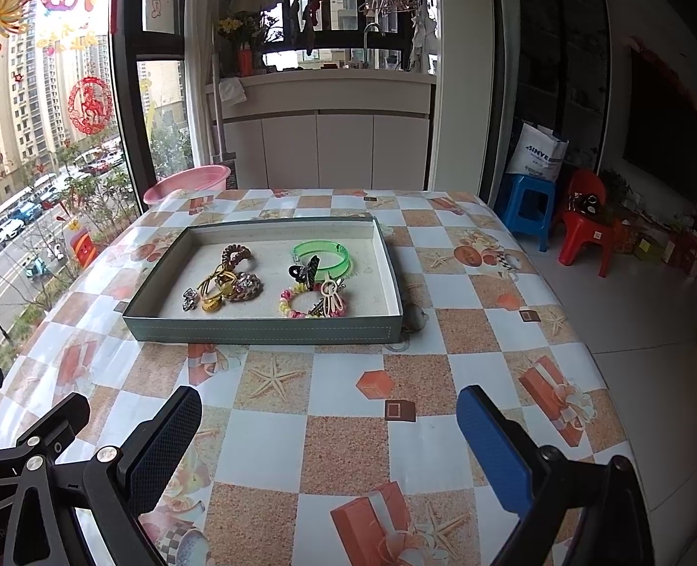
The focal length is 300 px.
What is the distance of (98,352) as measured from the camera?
25.0cm

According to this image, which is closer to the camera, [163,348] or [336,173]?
[163,348]

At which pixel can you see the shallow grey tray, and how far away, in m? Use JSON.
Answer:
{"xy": [262, 334], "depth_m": 0.272}

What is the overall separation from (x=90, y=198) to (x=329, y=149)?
117.1cm

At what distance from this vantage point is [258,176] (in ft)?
5.181

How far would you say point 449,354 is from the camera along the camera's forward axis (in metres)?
0.278

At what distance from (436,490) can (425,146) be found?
1.591m

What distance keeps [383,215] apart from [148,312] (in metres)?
0.400

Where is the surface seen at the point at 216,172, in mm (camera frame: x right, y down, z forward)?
(-575, -501, 1198)

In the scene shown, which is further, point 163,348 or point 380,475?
point 163,348

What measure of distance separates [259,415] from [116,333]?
21.6 centimetres

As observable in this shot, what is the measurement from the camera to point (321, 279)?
1.129ft

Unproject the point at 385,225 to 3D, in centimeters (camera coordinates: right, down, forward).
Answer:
(6.1, -9.5, 49.2)

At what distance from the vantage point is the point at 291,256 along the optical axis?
405mm

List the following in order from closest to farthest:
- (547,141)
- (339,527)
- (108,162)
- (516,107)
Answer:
(339,527)
(108,162)
(547,141)
(516,107)

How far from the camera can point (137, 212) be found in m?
1.136

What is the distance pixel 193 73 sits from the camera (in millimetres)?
1144

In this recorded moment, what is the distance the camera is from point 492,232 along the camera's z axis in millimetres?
483
